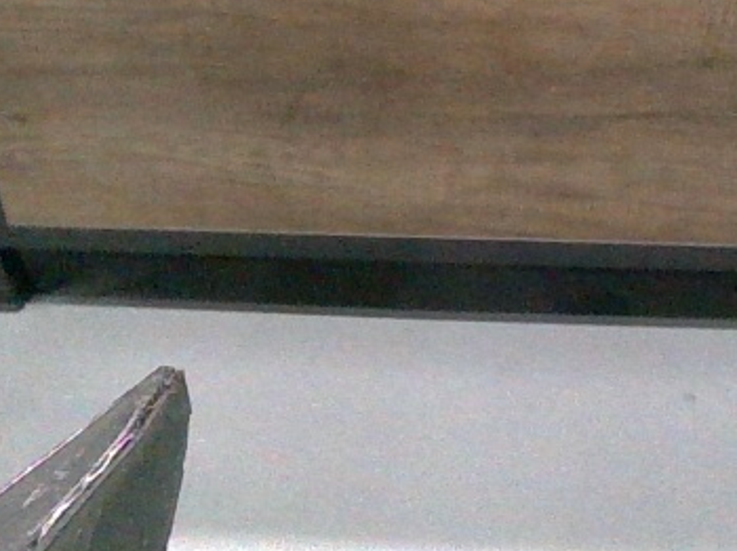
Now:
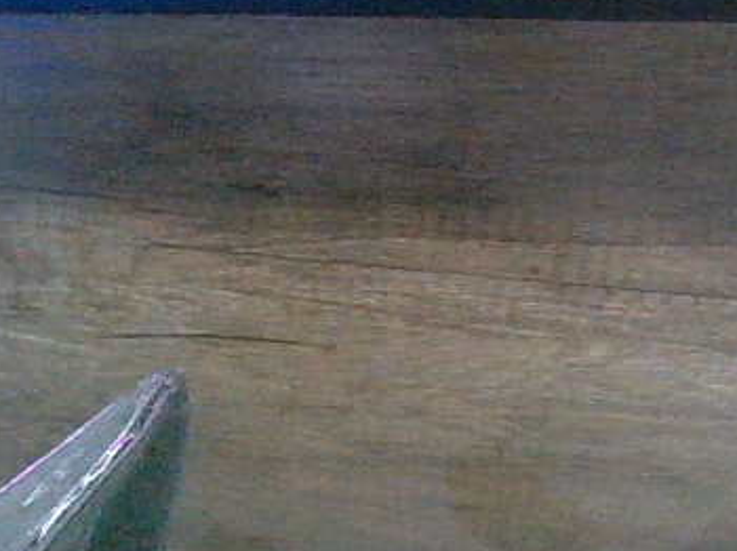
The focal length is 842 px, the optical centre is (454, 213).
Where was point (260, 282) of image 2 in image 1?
moved
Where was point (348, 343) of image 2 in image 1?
moved
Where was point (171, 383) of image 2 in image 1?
on the gripper
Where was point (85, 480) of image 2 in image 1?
on the gripper
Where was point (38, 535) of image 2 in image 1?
on the gripper
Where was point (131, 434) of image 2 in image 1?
on the gripper
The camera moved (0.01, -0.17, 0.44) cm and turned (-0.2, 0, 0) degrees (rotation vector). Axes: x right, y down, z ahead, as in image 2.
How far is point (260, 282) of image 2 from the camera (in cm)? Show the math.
Match in image 1: it moved, so can't triangulate
Depth: about 24.3 cm
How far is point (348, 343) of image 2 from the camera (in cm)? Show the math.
Match in image 1: it moved, so can't triangulate
Depth: about 25.1 cm
